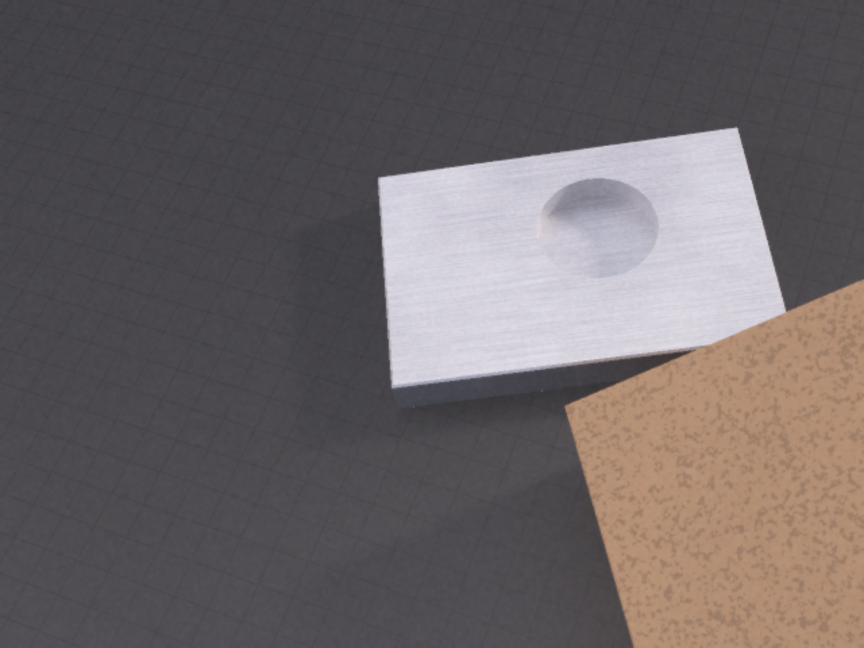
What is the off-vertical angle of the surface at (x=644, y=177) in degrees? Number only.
90
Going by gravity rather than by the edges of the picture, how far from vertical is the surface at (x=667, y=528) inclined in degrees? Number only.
68
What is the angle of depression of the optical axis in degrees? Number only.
59
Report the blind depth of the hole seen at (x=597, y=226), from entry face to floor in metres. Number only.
0.007
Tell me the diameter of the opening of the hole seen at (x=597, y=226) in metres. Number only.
0.027
